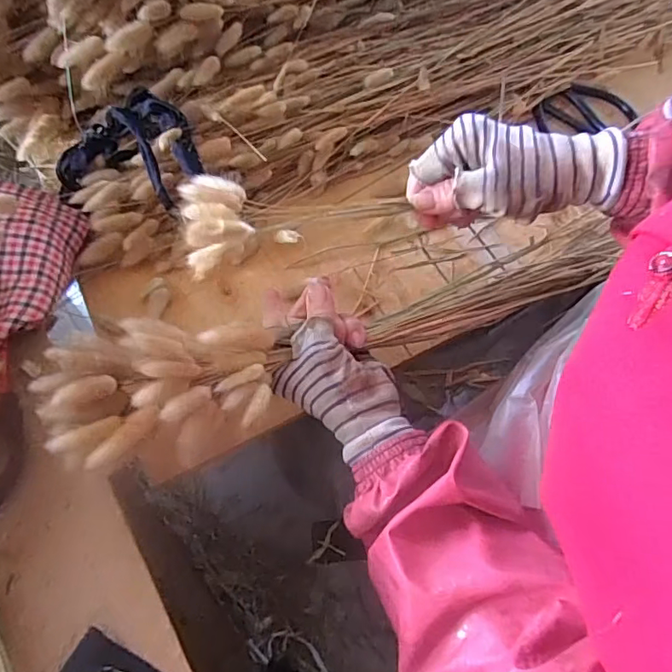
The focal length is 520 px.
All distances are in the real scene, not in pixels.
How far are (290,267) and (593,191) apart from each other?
0.254m

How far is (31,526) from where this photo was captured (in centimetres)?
35.1

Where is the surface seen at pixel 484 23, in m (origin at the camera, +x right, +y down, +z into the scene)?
(0.161, -0.338, 0.557)

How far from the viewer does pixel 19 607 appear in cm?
32.9

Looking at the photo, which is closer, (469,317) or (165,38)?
(469,317)

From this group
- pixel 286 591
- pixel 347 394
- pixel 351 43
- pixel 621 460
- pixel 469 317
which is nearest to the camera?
pixel 621 460

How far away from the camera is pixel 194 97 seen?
513mm

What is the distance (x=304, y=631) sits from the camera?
78.8 cm

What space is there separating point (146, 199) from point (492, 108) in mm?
370

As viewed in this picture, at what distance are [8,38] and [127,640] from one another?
517mm

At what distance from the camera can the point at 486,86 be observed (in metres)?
0.534

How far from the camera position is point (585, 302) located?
1.371 feet

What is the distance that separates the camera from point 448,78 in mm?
525

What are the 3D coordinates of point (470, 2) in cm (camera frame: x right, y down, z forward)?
(14.8, -36.9, 56.9)

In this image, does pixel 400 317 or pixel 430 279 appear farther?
pixel 430 279

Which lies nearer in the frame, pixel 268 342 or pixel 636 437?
pixel 636 437

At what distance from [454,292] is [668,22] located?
47.7cm

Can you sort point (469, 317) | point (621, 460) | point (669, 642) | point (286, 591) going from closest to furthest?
point (669, 642), point (621, 460), point (469, 317), point (286, 591)

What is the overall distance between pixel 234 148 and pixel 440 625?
1.337 ft

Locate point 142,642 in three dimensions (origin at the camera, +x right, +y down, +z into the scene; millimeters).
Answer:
(-118, 187, 315)

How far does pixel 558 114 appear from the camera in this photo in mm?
553

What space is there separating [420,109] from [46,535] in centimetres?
49.2

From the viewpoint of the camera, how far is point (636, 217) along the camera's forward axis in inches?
13.63
